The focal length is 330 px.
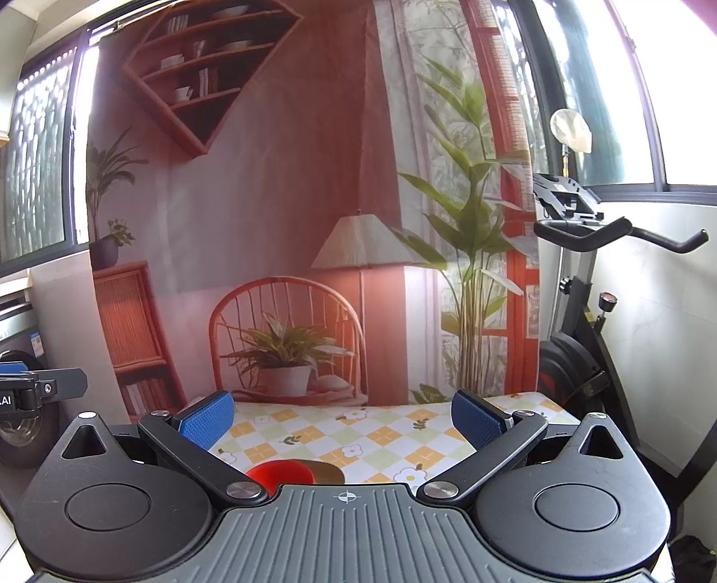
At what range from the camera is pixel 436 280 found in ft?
2.711

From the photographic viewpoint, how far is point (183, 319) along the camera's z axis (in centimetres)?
82.7

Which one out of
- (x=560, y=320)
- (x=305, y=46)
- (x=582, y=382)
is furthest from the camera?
(x=560, y=320)

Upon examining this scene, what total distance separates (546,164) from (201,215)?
1385 millimetres

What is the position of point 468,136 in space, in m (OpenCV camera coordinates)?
(0.325, -0.458, 0.737)

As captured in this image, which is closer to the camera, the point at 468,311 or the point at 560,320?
the point at 468,311

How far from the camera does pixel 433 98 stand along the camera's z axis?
712 mm

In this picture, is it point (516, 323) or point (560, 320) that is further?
point (560, 320)

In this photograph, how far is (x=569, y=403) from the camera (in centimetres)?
76.8

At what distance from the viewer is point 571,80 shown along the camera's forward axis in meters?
1.010

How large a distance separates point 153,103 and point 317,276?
0.671 metres

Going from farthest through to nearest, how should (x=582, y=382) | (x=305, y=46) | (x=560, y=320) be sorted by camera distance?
(x=560, y=320) → (x=582, y=382) → (x=305, y=46)

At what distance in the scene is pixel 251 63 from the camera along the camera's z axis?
0.657 meters

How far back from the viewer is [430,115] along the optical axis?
722 millimetres

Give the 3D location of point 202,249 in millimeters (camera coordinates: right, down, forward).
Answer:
(-354, -160, 777)

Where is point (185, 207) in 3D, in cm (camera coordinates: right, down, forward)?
(-39.7, -26.5, 74.7)

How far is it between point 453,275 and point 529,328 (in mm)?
277

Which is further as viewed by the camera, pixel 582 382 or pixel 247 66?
pixel 582 382

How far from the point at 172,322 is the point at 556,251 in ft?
4.438

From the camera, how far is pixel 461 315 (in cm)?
84.7

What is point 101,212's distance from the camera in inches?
28.48

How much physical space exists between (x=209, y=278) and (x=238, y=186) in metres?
0.239

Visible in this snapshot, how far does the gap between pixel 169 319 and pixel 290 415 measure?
1.363ft
